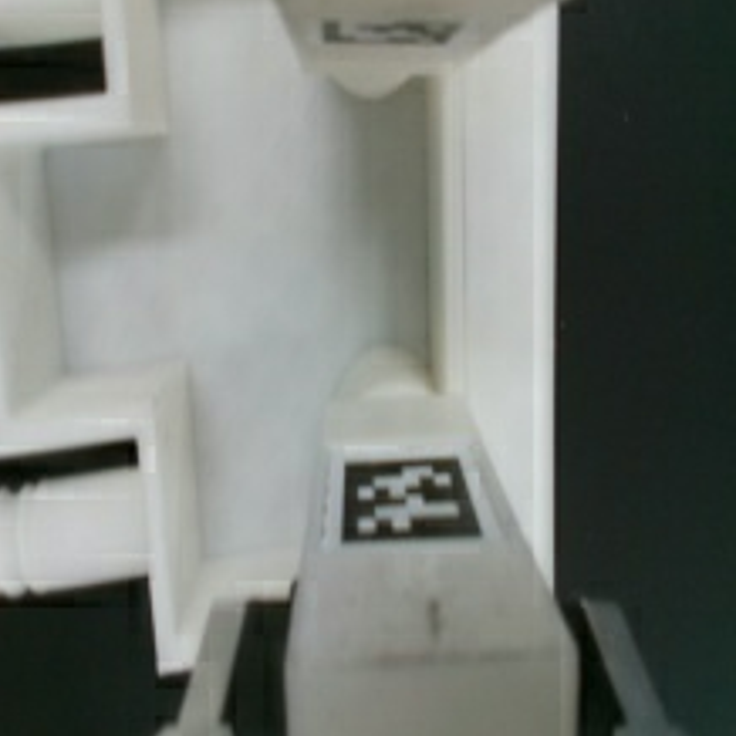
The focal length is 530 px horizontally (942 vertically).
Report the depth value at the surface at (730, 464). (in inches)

about 6.2 in

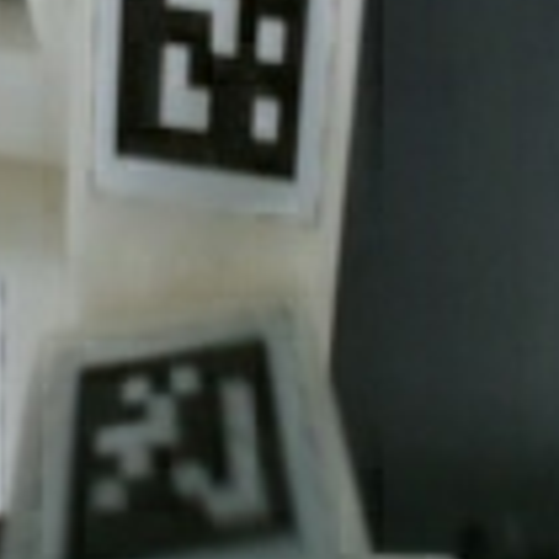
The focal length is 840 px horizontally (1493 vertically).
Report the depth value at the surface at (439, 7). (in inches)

about 7.4 in

